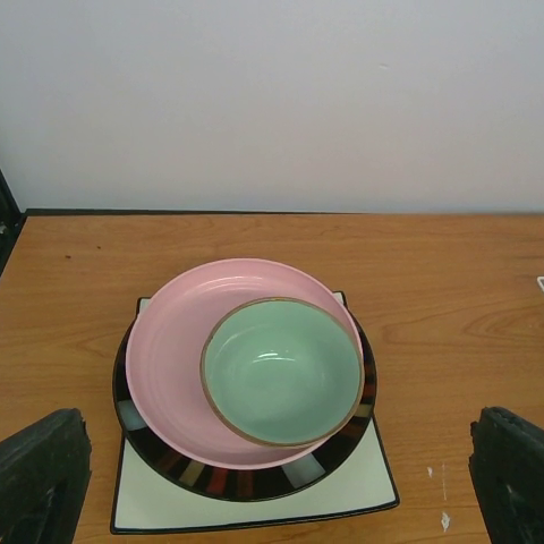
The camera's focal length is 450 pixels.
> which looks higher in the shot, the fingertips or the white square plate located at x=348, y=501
the fingertips
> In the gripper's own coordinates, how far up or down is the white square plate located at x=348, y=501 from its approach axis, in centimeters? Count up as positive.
-22.4
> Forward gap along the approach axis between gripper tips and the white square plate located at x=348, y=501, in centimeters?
15.9
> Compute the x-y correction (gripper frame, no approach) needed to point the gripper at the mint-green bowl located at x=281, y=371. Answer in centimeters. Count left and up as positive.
(-0.4, -15.0)
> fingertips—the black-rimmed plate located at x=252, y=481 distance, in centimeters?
25.1
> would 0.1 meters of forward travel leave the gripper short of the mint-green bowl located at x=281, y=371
yes
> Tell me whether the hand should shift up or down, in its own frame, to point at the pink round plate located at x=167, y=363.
down
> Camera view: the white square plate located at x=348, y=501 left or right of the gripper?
right
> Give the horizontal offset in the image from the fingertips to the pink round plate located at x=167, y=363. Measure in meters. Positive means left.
0.094
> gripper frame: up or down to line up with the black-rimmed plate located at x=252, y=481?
down
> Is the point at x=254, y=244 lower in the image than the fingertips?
no
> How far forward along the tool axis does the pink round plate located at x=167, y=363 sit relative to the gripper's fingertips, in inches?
9.5
